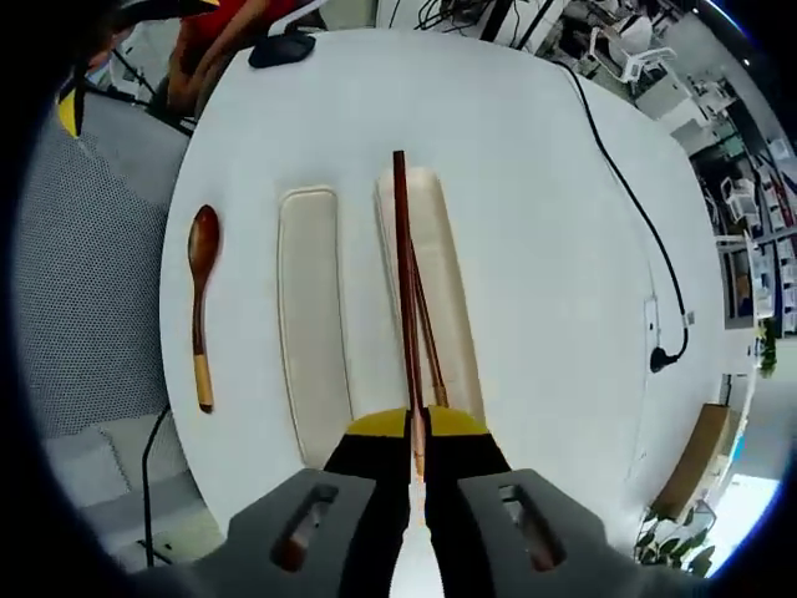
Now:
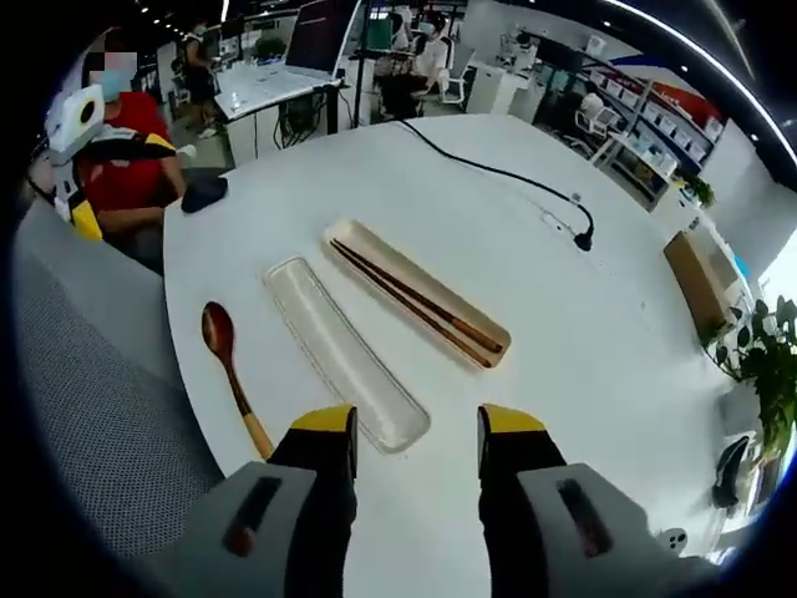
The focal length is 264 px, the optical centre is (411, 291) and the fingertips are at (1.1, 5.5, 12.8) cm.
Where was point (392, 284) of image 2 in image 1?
[414, 288]
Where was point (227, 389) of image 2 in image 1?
[189, 316]
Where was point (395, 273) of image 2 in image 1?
[431, 275]
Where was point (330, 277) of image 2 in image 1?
[356, 235]
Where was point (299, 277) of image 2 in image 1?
[318, 218]
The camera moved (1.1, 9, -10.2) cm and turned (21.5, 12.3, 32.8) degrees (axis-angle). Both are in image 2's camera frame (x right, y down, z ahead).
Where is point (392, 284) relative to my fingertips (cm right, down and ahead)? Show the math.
Same point in image 1: (414, 288)
Lens distortion: small
With the camera's turn undone = (414, 288) rotated by (-21.5, -12.3, -32.8) degrees = (385, 403)
Disparity in y = 403 - 284 = 119 px
Pixels from centre = 403 - 291 = 112 px
Depth = (focal length * move down - pixels from centre * move ahead) / disparity = (264 * 9 - 112 * (-10.2)) / 119 = (2376 - (-1142.4)) / 119 = 3518.4 / 119 = 29.6 cm
Right of the camera = (x - centre x) * depth / focal length = (392 - 411) * 29.6 / 264 = -2.1 cm
Down from the camera = (y - centre y) * depth / focal length = (284 - 291) * 29.6 / 264 = -0.8 cm
From the fingertips = (right, down, depth) - fingertips = (-2.1, -0.8, 29.6) - (1.1, 5.5, 12.8) = (-3.2, -6.3, 16.8) cm
Would the fingertips close on that exact spot? no
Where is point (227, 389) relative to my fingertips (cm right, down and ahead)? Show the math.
Same point in image 1: (189, 316)
Lens distortion: too large to triangulate
Depth by eye ≈ 20.2 cm
Right of the camera ≈ -18.3 cm
Down from the camera ≈ 9.7 cm
From the fingertips = (right, down, depth) - fingertips = (-18.3, 9.7, 20.2) - (1.1, 5.5, 12.8) = (-19.4, 4.2, 7.4) cm
Would the fingertips close on that exact spot? no
